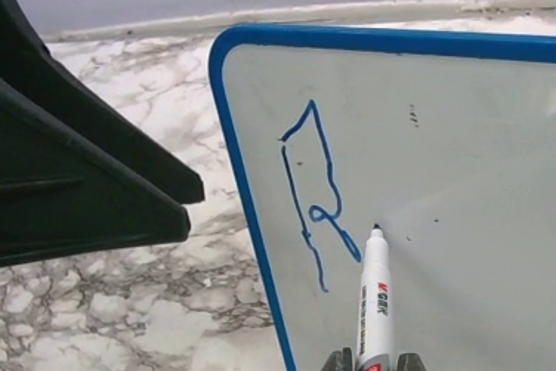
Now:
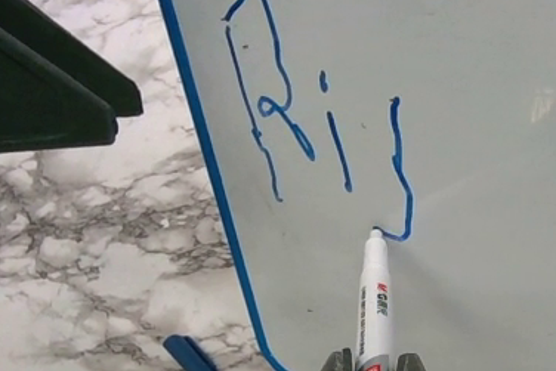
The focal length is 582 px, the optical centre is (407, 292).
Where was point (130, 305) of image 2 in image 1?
[175, 360]
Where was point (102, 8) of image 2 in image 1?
[149, 75]
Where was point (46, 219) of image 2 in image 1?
[96, 276]
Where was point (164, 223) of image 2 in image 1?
[207, 283]
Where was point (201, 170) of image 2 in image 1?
[242, 233]
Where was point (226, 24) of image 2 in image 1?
[283, 144]
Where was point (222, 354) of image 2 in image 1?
out of view
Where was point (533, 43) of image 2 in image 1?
[555, 176]
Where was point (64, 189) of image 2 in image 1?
hidden
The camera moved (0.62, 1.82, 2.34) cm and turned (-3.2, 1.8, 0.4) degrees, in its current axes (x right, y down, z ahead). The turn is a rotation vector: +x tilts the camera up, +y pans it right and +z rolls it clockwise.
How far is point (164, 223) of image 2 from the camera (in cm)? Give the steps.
Match in image 1: (207, 283)
Lens distortion: small
Corrected for the turn = (207, 283) rotated by (3.2, -1.8, -0.4) degrees = (186, 252)
Disparity in y = 252 - 223 = 29 px
Pixels from centre = 252 - 292 = -40 px
Depth = (focal length * move down - pixels from centre * move ahead) / disparity = (582 * 1.82 - (-40) * 2.34) / 29 = (1059.24 - (-93.6)) / 29 = 1152.84 / 29 = 39.8 cm
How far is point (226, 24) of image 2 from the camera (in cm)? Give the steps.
Match in image 1: (283, 144)
Lens distortion: small
Corrected for the turn = (283, 144) rotated by (3.2, -1.8, -0.4) degrees = (260, 109)
Disparity in y = 109 - 24 = 85 px
Pixels from centre = 109 - 292 = -183 px
Depth = (focal length * move down - pixels from centre * move ahead) / disparity = (582 * 1.82 - (-183) * 2.34) / 85 = (1059.24 - (-428.22)) / 85 = 1487.46 / 85 = 17.5 cm
